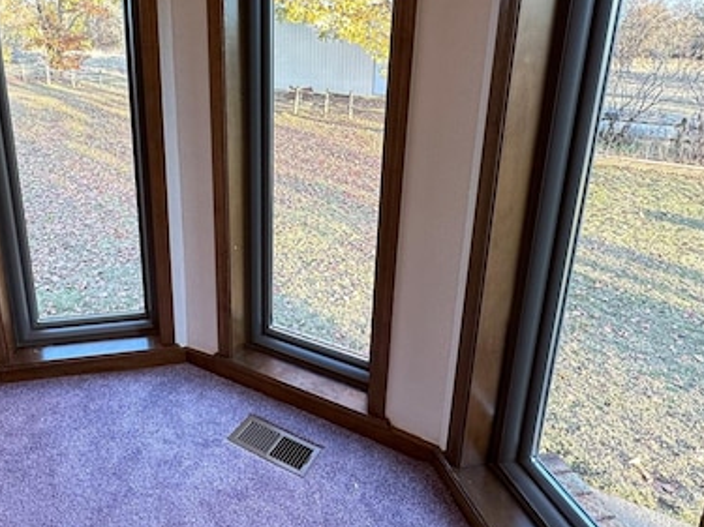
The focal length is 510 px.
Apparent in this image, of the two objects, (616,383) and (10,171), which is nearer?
(616,383)

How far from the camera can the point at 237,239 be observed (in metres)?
1.87

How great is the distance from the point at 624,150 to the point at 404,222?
0.57 metres

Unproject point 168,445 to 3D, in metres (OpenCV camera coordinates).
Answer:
(-0.63, 0.60, 1.74)

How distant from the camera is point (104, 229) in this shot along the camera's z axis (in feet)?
6.31

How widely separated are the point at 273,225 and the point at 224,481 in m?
0.86

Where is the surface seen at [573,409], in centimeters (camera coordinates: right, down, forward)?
(56, 36, 148)

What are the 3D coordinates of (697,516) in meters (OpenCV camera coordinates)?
(0.67, 0.49, 1.19)

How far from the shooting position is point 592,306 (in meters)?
1.34

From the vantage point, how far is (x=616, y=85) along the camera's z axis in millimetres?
1164

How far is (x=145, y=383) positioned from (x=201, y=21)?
1387 millimetres

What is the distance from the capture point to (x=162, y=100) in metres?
1.69

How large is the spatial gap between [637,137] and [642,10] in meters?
0.26

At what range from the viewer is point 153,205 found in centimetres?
183

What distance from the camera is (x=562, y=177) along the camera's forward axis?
1.32 meters

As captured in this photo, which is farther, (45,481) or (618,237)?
(45,481)

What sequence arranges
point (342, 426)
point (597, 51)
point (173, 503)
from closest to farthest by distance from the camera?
point (597, 51)
point (173, 503)
point (342, 426)

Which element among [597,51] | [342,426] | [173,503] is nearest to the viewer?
[597,51]

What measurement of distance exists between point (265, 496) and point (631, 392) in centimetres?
103

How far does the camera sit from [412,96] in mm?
1364

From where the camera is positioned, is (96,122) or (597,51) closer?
(597,51)

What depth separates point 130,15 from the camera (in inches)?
64.1

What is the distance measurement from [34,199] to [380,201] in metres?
1.32
